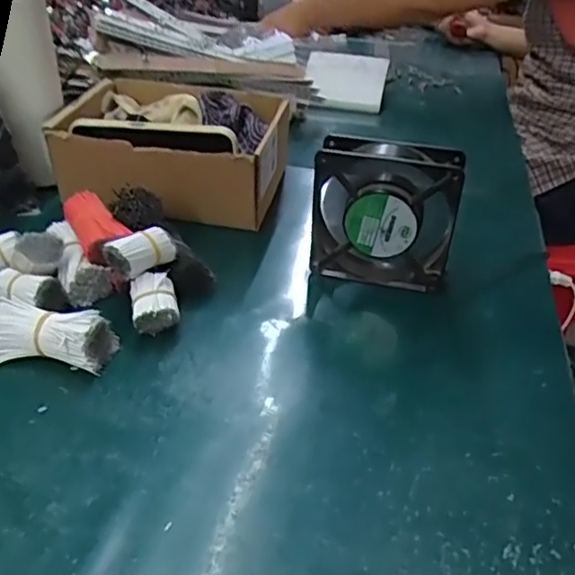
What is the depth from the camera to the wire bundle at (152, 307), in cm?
47.0
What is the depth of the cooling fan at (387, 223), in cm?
51.5
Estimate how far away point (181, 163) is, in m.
0.62
